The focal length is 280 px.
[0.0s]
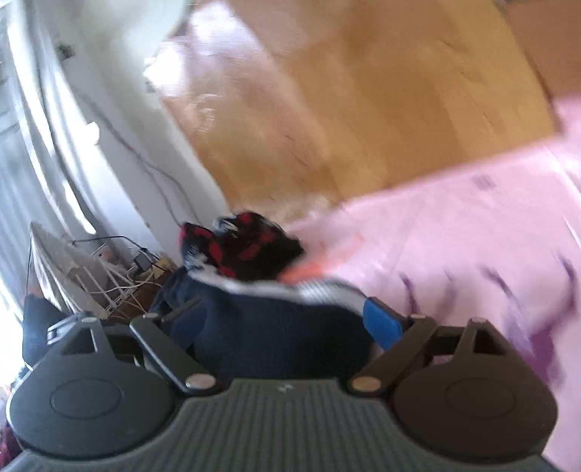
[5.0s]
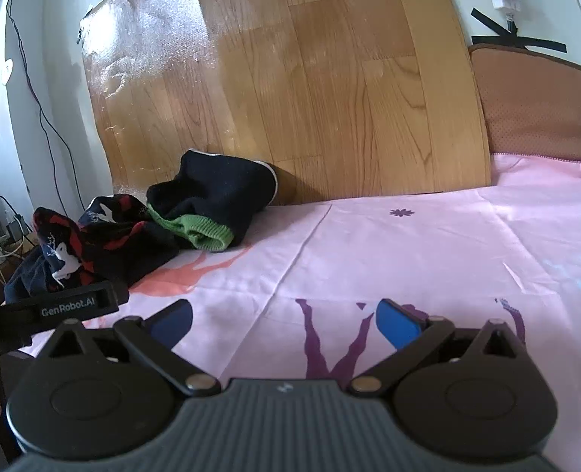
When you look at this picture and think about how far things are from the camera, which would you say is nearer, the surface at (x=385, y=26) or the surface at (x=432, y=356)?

the surface at (x=432, y=356)

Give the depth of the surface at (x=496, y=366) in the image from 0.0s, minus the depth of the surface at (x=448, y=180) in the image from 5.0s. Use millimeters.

-285 millimetres

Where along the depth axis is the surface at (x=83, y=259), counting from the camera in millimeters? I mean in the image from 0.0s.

661 millimetres

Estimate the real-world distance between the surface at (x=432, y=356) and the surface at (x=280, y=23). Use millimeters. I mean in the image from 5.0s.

391 millimetres

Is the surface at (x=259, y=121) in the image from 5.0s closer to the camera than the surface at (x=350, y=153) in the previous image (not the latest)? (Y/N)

Y

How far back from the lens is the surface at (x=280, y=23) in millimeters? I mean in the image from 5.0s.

288 millimetres

